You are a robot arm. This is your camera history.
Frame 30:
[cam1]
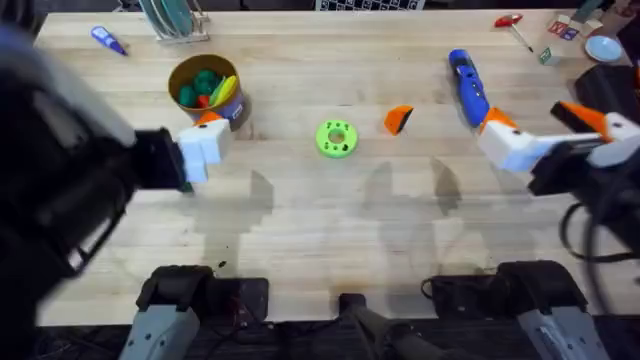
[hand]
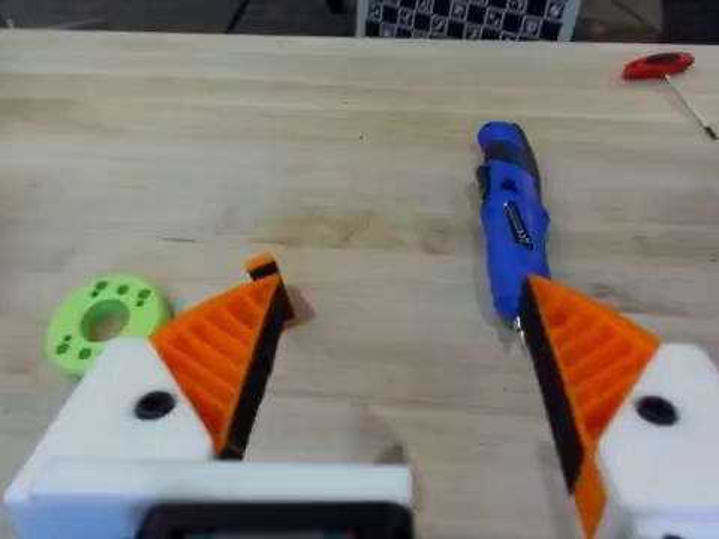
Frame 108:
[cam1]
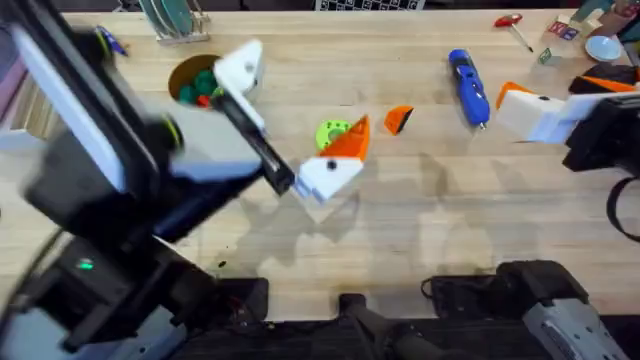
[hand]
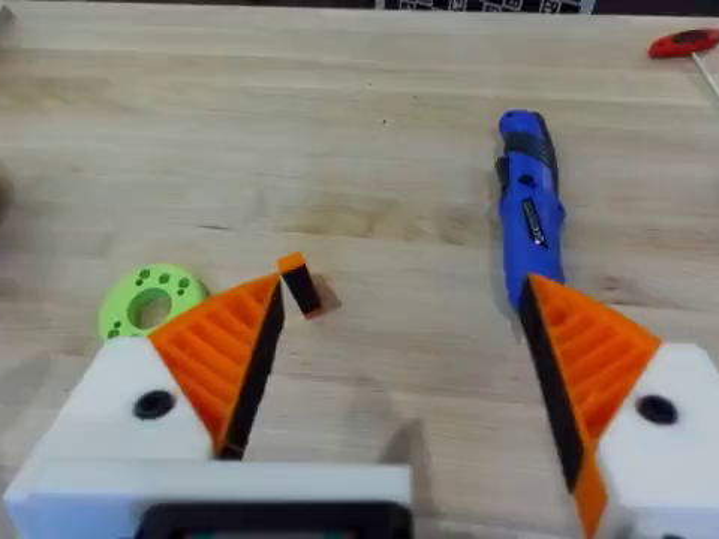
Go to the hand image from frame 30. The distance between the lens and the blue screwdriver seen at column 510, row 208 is 43.6cm.
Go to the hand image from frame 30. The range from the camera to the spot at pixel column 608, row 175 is 50.2cm.
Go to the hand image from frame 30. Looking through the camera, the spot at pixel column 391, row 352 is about 42.4cm away.
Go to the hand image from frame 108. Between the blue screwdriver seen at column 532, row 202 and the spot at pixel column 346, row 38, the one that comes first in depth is the blue screwdriver seen at column 532, row 202.
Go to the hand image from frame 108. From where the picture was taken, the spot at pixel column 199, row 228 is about 53.5cm away.
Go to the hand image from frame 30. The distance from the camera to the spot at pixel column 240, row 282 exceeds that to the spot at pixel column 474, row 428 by 8.6cm.
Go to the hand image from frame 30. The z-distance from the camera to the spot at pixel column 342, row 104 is 58.9cm.
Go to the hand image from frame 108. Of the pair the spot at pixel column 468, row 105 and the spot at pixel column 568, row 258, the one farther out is the spot at pixel column 468, row 105.
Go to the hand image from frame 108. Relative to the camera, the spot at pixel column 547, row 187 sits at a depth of 46.5cm.
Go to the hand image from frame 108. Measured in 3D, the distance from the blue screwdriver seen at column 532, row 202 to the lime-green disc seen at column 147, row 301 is 34.7cm.
